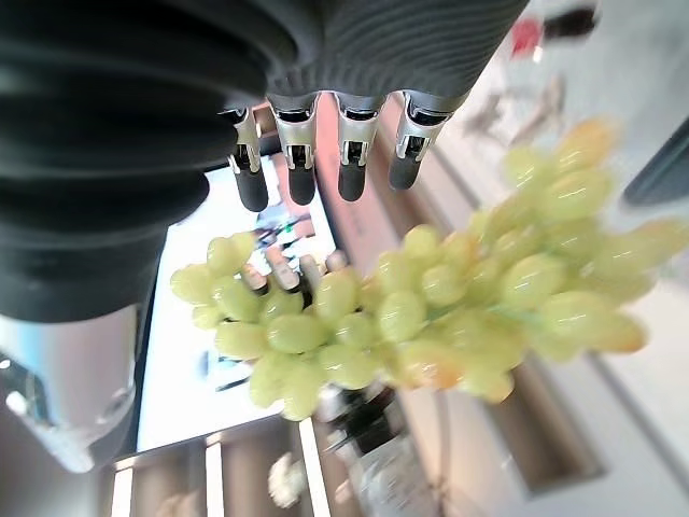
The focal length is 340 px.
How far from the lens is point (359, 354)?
18.1cm

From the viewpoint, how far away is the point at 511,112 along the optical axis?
695 mm

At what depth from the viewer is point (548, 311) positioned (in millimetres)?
158

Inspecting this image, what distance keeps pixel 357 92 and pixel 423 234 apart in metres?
0.13

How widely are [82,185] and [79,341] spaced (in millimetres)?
27

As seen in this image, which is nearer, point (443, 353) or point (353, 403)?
point (443, 353)

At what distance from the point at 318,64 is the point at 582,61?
2.415ft

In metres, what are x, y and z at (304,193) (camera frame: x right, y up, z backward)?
(-0.013, 0.042, -0.171)

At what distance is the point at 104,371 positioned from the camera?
6.2 cm

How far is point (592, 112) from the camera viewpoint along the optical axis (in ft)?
1.94

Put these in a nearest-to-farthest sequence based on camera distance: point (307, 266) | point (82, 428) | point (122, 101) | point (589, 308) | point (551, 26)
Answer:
point (122, 101) < point (82, 428) < point (589, 308) < point (307, 266) < point (551, 26)

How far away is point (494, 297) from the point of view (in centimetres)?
17.6

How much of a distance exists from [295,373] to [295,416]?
0.070 ft

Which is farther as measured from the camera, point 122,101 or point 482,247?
point 482,247

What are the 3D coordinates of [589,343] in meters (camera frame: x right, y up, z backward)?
(0.115, -0.029, -0.152)

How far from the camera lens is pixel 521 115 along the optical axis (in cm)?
68.8

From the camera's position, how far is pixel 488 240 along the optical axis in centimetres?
19.2

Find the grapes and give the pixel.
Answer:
[431, 312]
